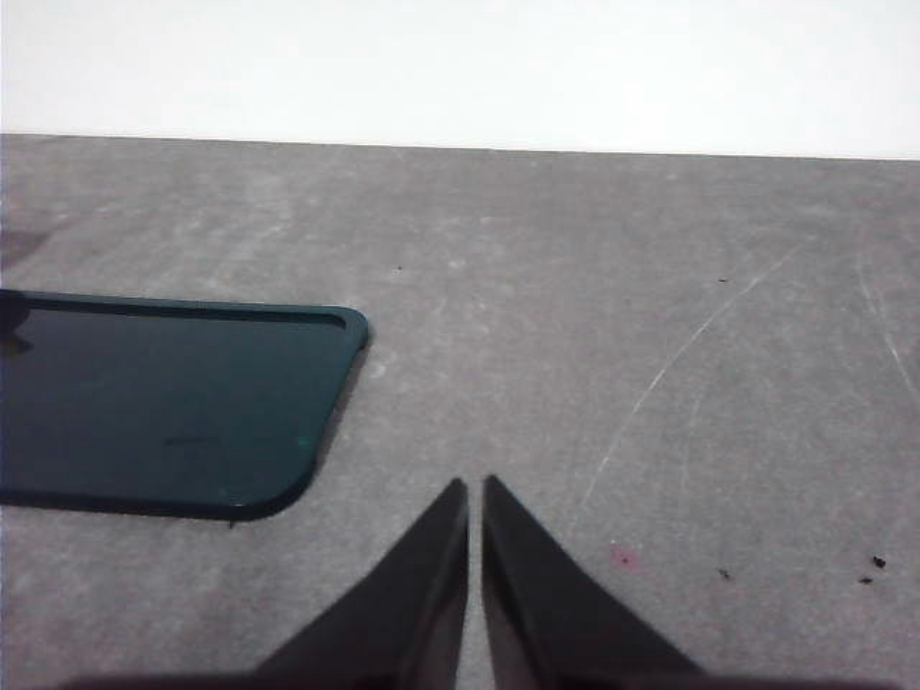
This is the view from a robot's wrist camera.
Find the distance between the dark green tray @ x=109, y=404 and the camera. The dark green tray @ x=109, y=404 lies at roughly 330 millimeters from the camera.
